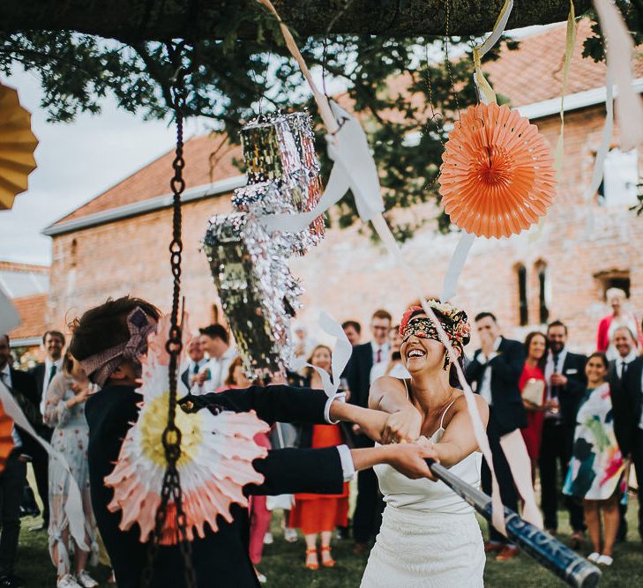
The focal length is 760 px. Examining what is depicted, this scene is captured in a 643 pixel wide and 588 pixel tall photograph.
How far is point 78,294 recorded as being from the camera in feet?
82.1

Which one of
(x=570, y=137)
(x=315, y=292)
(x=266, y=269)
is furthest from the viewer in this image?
(x=315, y=292)

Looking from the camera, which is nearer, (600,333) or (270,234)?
(270,234)

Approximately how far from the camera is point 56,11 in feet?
6.78

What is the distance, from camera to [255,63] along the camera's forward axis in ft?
14.4

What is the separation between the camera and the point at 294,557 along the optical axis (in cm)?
618

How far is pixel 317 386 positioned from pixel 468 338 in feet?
12.0

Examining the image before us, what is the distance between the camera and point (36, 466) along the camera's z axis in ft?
23.6

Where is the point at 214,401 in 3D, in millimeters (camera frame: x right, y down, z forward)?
(-295, 298, 2111)

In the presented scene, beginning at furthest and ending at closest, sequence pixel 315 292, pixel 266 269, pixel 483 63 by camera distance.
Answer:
pixel 315 292 → pixel 483 63 → pixel 266 269

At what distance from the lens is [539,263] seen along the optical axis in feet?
48.2

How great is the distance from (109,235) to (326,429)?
1874cm

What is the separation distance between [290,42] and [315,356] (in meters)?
5.20

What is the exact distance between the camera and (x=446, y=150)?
101 inches

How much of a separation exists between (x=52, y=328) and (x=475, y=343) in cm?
1629

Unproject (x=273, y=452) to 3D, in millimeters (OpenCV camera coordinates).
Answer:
(-119, 396, 1904)

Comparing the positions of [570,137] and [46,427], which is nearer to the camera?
[46,427]

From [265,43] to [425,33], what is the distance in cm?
74

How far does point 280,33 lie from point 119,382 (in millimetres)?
1095

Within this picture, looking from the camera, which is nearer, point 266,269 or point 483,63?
point 266,269

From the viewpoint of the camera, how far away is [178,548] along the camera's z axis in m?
1.92

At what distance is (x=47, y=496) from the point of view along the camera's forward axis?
736 cm

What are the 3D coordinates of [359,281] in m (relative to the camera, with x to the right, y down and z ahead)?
(0.86, -0.28, 17.28)
